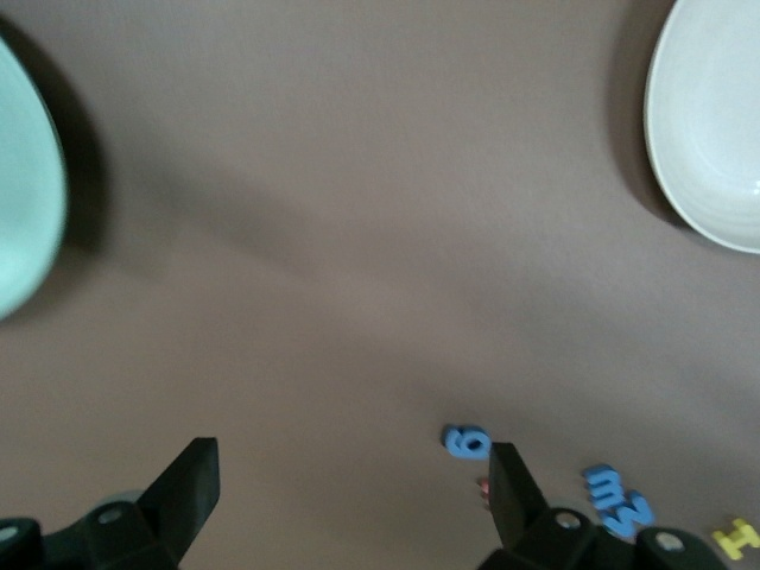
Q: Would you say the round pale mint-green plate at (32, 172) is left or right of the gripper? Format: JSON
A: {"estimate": "left"}
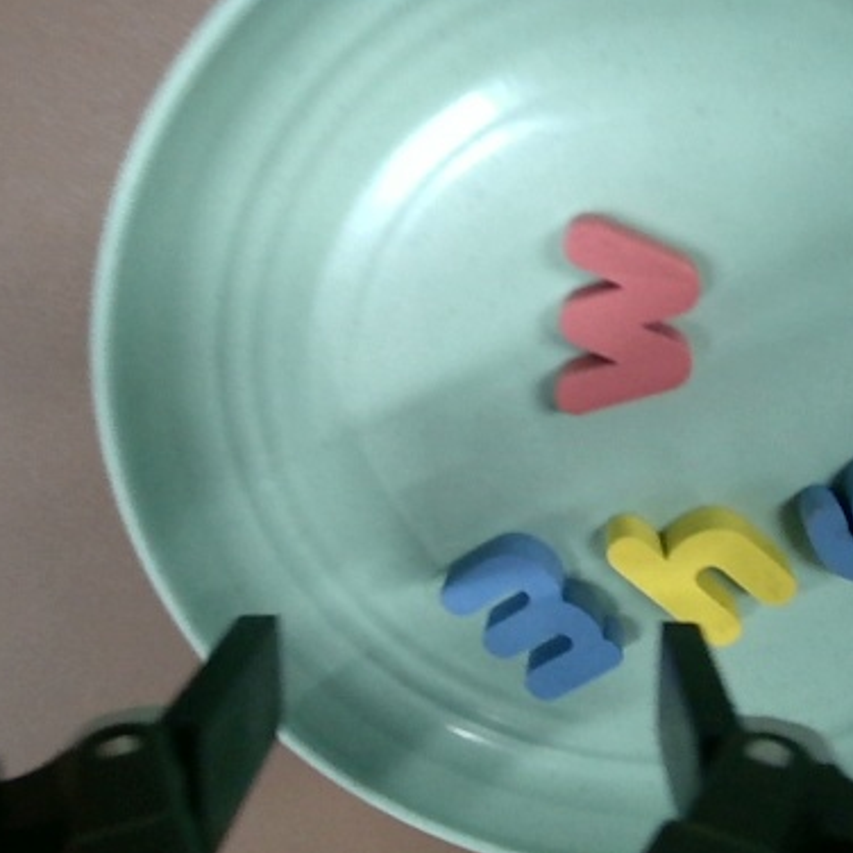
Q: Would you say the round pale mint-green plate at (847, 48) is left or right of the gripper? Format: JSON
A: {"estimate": "right"}
